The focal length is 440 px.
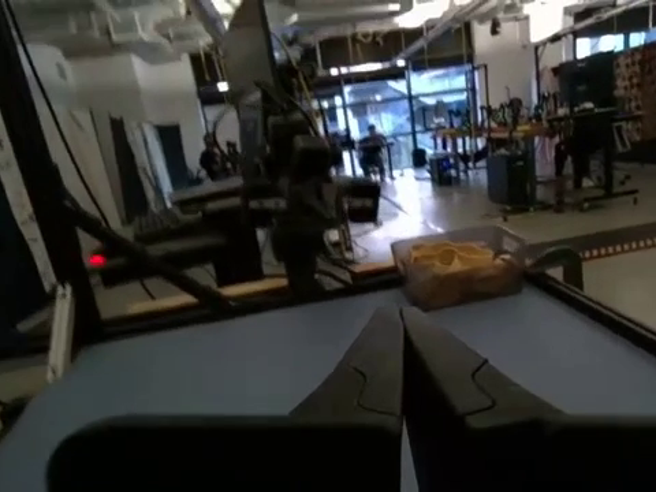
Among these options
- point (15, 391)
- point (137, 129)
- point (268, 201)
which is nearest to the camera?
point (268, 201)

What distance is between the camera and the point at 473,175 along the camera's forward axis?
227.37 inches

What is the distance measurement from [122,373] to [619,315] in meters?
0.656

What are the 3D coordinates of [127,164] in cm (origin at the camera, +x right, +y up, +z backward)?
(-208.4, 85.0, -480.3)

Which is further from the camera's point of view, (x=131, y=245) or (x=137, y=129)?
(x=137, y=129)

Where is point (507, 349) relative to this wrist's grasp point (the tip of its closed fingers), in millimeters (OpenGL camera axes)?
(197, -104, -410)

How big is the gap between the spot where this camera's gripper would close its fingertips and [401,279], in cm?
67.9

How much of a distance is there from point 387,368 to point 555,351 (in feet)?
1.660

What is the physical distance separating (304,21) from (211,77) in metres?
1.315

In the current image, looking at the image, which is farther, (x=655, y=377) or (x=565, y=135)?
(x=565, y=135)

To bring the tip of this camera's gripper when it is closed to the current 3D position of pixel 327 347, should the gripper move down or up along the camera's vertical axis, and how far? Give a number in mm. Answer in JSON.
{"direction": "down", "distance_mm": 118}

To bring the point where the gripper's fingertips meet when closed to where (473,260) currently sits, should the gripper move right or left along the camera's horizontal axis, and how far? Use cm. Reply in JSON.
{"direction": "right", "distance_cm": 20.1}

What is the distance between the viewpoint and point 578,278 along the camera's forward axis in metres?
0.696

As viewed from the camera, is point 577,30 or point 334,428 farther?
point 577,30

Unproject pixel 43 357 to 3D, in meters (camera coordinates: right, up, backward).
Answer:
(-0.460, -0.180, -0.747)

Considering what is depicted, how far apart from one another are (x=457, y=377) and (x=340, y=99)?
227.31 inches

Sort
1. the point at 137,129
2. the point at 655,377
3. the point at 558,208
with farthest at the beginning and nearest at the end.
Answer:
the point at 137,129 > the point at 558,208 > the point at 655,377

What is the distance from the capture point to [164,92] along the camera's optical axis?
5.376m

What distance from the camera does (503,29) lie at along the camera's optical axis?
18.220ft

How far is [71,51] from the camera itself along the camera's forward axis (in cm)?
509.6

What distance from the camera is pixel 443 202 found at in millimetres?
4882

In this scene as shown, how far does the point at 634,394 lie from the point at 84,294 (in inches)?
29.95

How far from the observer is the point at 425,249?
71.3cm

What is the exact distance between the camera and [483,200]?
4.960 metres

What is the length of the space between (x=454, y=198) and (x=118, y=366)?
473.3 centimetres

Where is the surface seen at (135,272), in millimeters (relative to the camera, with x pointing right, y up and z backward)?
(-444, -62, -1065)

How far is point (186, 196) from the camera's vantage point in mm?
1273
